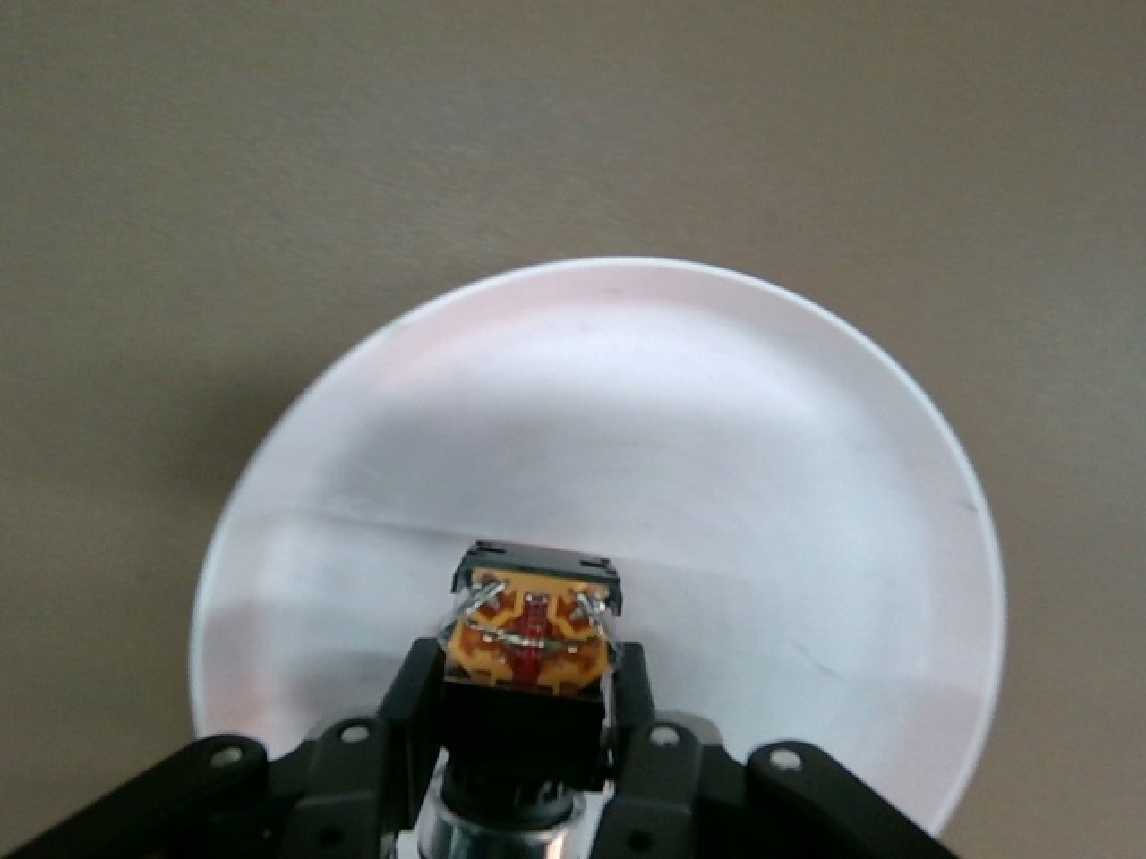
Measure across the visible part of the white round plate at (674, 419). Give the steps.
Physical size ≈ 17.2 cm
Edge pixels: (242, 480), (1000, 569)
Apparent size = √((1000 - 242)² + (569 - 480)²) = 763 px
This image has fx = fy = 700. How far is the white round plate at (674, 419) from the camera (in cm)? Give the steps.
Distance from the camera = focal length · physical size / apparent size = 700 · 17.2 / 763 = 15.8 cm
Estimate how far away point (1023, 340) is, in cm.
17.7
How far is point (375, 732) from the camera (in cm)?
11.7
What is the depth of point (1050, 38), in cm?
16.6
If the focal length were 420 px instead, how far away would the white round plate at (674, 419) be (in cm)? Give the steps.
Distance from the camera = focal length · physical size / apparent size = 420 · 17.2 / 763 = 9.5 cm
